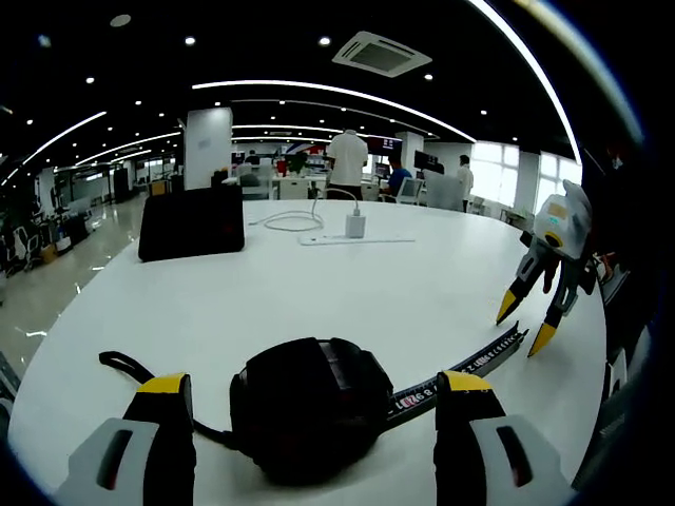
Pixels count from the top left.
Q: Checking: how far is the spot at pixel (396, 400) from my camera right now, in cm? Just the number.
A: 14.2
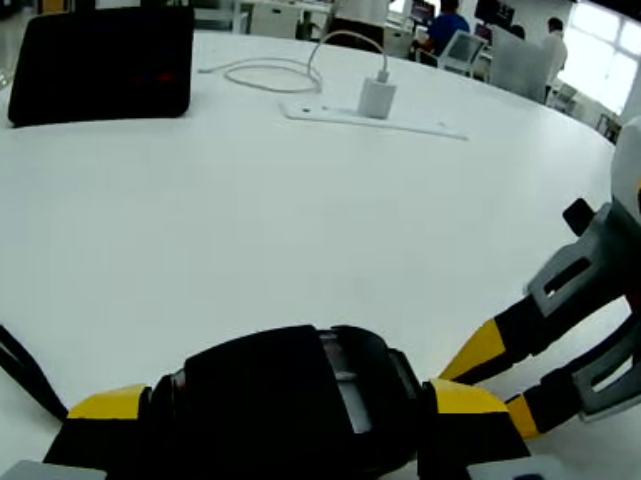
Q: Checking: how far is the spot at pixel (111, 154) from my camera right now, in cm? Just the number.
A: 27.5
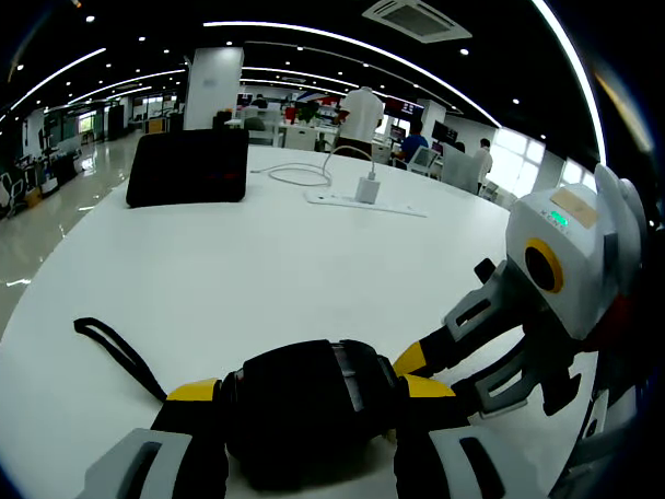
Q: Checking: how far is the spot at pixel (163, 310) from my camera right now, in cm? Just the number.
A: 16.2
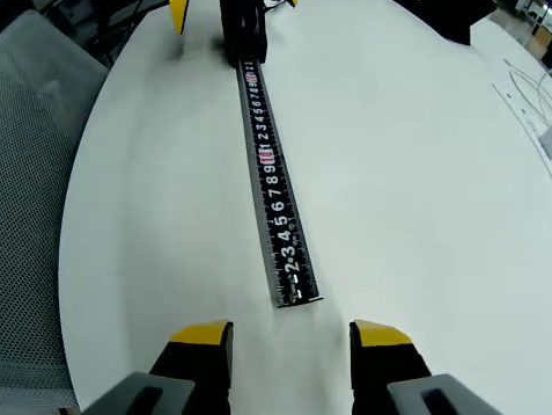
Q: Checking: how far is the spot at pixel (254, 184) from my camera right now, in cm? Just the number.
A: 17.5
